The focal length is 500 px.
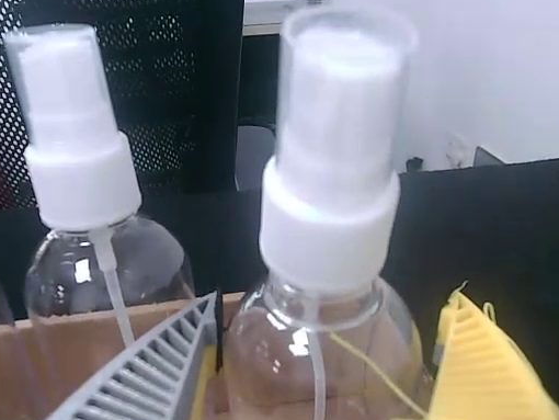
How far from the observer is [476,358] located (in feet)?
0.323

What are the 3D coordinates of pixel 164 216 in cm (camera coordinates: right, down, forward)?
(-8.6, 0.5, 37.5)

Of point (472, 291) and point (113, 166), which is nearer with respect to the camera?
point (113, 166)

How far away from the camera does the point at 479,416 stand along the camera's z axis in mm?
86

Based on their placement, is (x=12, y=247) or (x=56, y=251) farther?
(x=12, y=247)

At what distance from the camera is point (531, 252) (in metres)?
0.325

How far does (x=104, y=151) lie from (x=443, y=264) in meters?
0.254

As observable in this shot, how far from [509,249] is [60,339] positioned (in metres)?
0.292

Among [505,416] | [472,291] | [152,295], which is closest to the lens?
[505,416]

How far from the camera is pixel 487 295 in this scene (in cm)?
28.6

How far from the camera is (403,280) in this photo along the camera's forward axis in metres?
0.301

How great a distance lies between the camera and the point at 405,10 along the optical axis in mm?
1598

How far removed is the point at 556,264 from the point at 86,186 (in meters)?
0.299

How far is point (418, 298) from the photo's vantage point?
28.5cm

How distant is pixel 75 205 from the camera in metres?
0.108

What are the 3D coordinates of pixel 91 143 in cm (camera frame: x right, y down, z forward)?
(-4.0, -1.4, 10.5)
